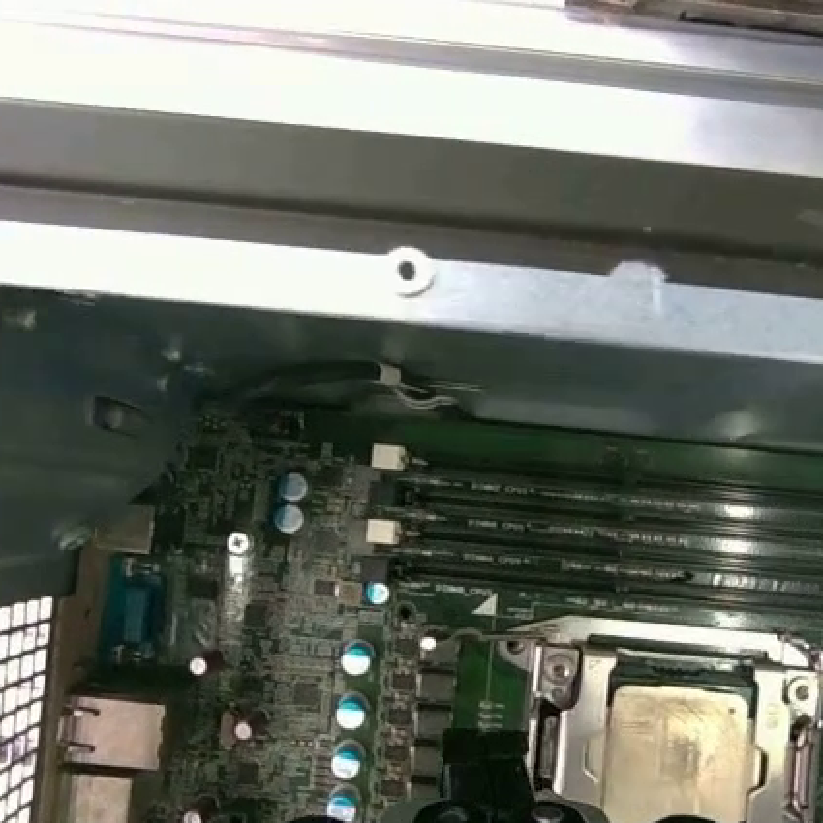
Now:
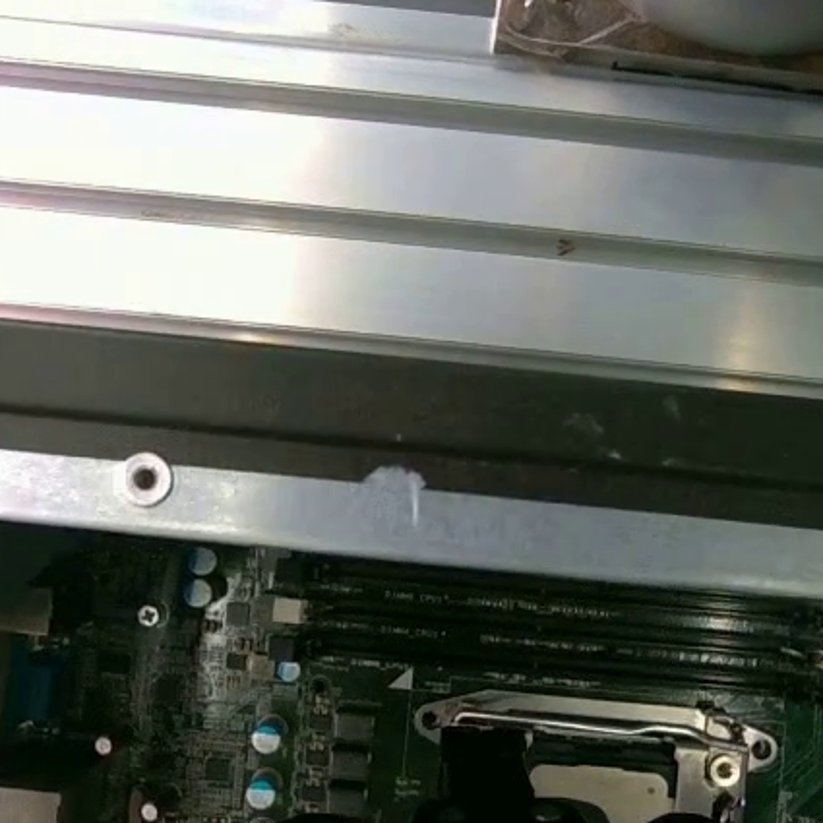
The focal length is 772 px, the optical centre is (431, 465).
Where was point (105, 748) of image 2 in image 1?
[200, 668]
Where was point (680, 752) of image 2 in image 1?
[759, 674]
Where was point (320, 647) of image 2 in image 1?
[410, 570]
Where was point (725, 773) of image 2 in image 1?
[802, 695]
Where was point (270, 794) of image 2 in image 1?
[359, 715]
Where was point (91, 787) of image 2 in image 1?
[183, 710]
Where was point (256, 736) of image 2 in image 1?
[346, 659]
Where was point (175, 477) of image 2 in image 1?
[435, 270]
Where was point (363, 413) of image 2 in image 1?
[611, 210]
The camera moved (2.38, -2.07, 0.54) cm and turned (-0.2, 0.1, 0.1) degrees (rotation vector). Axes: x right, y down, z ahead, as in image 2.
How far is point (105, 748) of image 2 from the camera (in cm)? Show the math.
In image 1: (200, 668)
Lens distortion: small
Without the rotation = (200, 668) rotated by (0.2, -0.1, -0.1) degrees = (199, 666)
Disparity in x = 199 - 105 = 94 px
Pixels from centre = 199 - 431 = -232 px
Depth = (focal length * move right - pixels from centre * move ahead) / disparity = (772 * 2.38 - (-232) * 0.54) / 94 = (1837.36 - (-125.28)) / 94 = 1962.64 / 94 = 20.9 cm
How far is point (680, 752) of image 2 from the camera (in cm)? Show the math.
In image 1: (759, 674)
Lens distortion: small
Without the rotation = (759, 674) rotated by (0.2, -0.1, -0.1) degrees = (757, 670)
Disparity in y = 670 - 752 = -82 px
Pixels from centre = 670 - 465 = 205 px
Depth = (focal length * move down - pixels from centre * move ahead) / disparity = (772 * (-2.07) - 205 * 0.54) / (-82) = (-1598.04 - 110.7) / (-82) = -1708.74 / (-82) = 20.8 cm
